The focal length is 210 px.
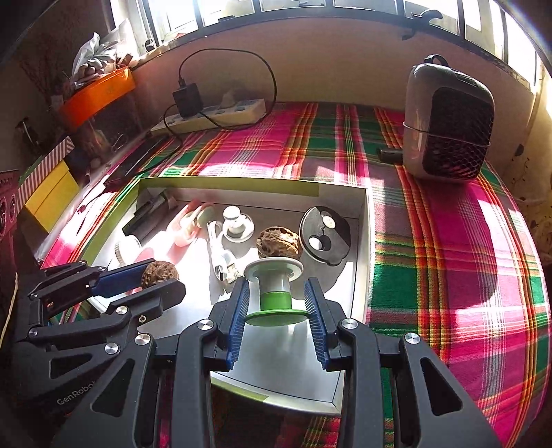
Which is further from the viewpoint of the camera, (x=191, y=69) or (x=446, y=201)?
(x=191, y=69)

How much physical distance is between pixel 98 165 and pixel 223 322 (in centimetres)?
59.0

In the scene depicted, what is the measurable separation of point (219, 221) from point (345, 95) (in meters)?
0.372

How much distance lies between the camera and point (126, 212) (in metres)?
0.198

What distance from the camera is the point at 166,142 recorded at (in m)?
0.366

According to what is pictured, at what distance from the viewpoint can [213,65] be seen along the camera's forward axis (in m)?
0.357

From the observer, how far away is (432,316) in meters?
0.111

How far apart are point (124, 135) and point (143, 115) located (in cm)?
8.6

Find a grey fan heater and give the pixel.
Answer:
(449,121)

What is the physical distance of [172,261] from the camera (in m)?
0.172

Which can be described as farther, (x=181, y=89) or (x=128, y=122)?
(x=128, y=122)

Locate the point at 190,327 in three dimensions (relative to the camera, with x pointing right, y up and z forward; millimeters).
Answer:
(-34, -39, 75)

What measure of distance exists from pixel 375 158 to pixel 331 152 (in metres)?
0.057

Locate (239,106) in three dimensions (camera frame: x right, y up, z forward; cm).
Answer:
(-6.6, 23.6, 34.7)

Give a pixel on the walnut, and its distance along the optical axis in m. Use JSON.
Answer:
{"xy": [159, 272], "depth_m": 0.127}

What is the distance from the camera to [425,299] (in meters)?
0.120

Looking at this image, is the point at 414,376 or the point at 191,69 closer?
the point at 414,376

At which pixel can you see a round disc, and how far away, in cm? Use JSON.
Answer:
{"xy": [324, 234], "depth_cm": 14.6}

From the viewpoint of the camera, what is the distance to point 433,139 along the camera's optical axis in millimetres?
148

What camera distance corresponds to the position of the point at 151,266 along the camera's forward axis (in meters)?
0.129
